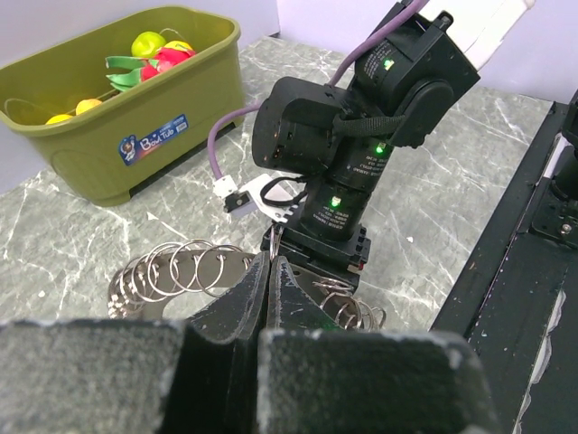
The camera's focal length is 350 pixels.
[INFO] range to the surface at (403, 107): 25 cm
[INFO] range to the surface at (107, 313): 44 cm
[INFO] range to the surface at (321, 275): 33 cm
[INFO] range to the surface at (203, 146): 65 cm
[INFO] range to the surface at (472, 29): 23 cm
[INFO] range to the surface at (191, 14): 66 cm
